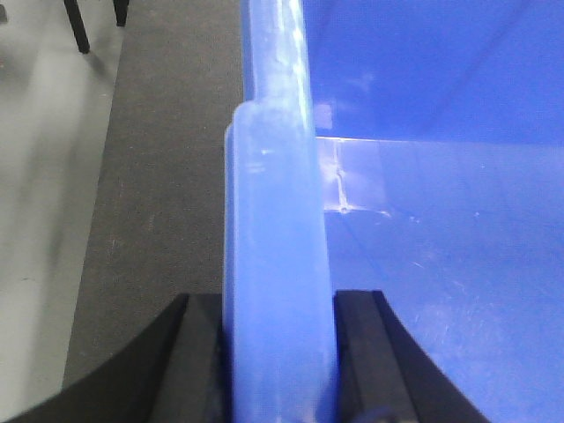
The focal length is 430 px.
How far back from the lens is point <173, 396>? roughly 70 mm
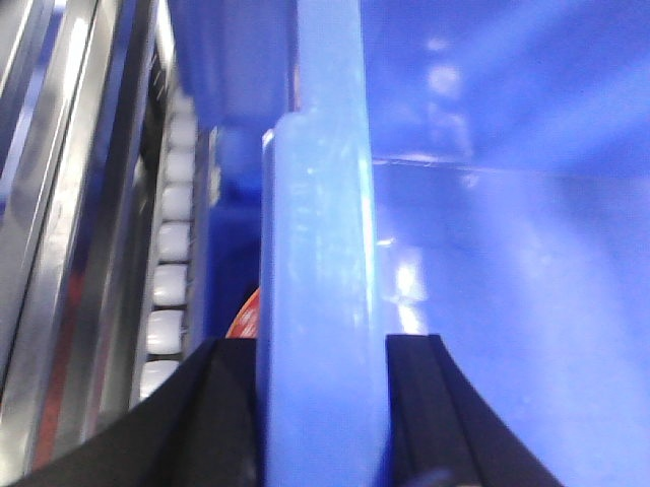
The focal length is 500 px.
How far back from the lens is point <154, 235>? roughly 400 mm
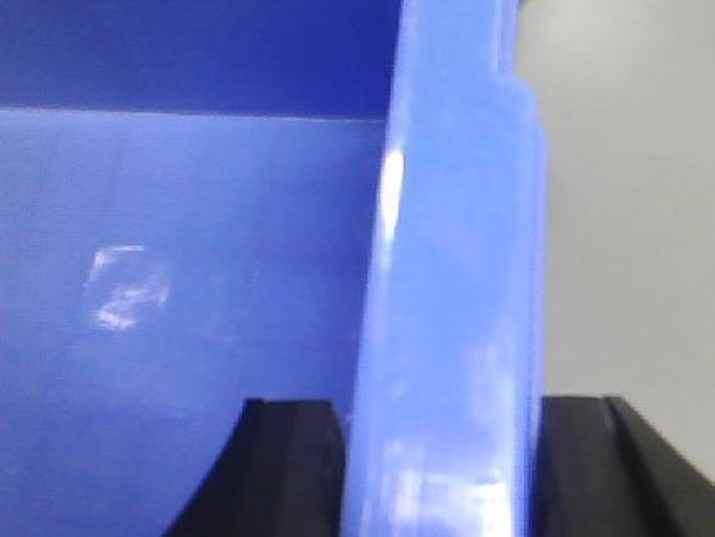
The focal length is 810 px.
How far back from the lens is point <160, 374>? roughly 286 mm
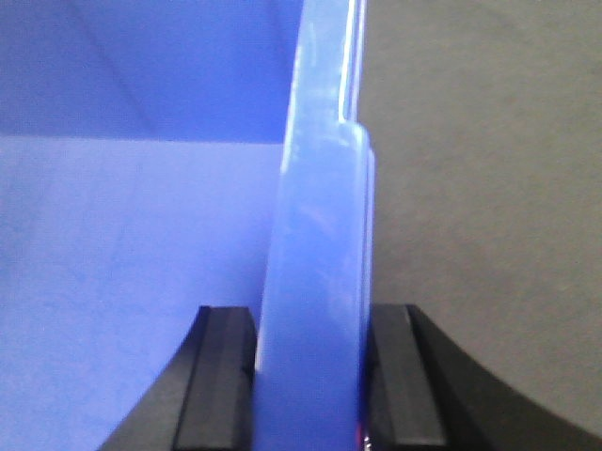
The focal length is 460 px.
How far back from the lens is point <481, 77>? roughly 606 mm
